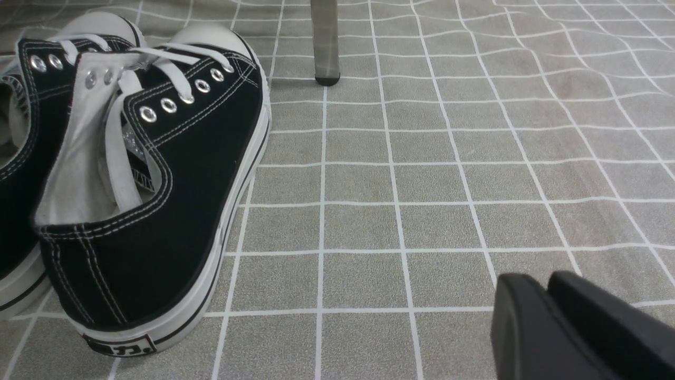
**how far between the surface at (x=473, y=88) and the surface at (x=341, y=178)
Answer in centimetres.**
Looks like 15.5 centimetres.

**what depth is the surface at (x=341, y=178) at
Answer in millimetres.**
Depth: 325 millimetres.

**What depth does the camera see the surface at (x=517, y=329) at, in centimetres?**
It's 9.1 centimetres away.

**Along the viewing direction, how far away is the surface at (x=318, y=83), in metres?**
It's 0.411 metres away.

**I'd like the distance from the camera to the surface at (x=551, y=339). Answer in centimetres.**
It's roughly 8.4 centimetres from the lens.

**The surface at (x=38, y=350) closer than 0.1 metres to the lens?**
no

